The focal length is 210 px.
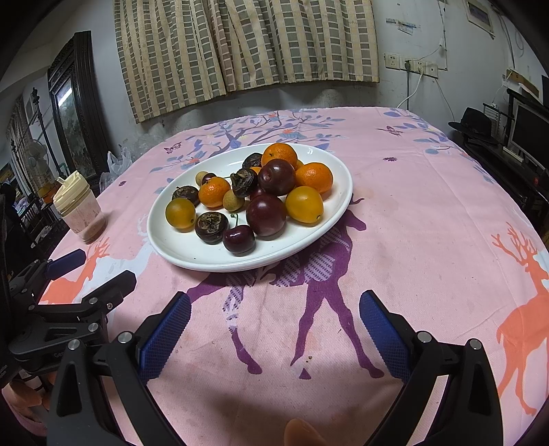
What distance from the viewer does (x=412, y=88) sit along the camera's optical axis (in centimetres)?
76.5

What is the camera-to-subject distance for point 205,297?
0.178 metres

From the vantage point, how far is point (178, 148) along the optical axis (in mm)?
538

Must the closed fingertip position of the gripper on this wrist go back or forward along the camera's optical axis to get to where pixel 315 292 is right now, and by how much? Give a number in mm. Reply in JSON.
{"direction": "forward", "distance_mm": 39}

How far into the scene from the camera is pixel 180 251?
0.213 metres

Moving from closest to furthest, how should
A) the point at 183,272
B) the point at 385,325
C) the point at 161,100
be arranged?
the point at 385,325
the point at 183,272
the point at 161,100

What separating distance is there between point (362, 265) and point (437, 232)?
10.5 centimetres

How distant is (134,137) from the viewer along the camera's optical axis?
3.828 ft

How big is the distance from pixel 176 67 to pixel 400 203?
1309mm

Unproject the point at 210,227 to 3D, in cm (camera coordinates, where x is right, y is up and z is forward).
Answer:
(-6.7, 0.7, 21.2)

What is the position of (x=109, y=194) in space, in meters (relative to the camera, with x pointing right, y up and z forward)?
(-0.420, 0.099, 0.407)

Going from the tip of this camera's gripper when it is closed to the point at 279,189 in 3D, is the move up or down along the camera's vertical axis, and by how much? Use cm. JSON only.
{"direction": "up", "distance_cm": 8.0}

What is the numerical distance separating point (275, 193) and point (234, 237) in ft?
0.196

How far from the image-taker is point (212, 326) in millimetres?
157

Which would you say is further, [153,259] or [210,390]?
[153,259]

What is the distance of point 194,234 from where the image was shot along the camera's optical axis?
0.776ft

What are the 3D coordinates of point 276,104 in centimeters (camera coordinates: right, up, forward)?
(0.3, 70.1, 99.6)

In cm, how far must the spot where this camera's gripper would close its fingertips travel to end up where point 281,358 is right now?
5.2

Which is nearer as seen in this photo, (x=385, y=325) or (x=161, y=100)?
(x=385, y=325)

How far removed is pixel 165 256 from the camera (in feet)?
0.576

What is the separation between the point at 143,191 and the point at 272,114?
18.18 inches

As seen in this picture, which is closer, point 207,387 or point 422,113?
point 207,387

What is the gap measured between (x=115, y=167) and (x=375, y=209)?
1462mm

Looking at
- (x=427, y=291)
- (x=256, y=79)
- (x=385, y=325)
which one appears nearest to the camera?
(x=385, y=325)

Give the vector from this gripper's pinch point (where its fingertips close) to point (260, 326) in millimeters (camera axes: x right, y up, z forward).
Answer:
(-13, -35, 23)

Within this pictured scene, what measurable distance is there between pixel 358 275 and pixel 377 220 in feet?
0.252

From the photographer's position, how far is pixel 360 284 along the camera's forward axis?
0.165 metres
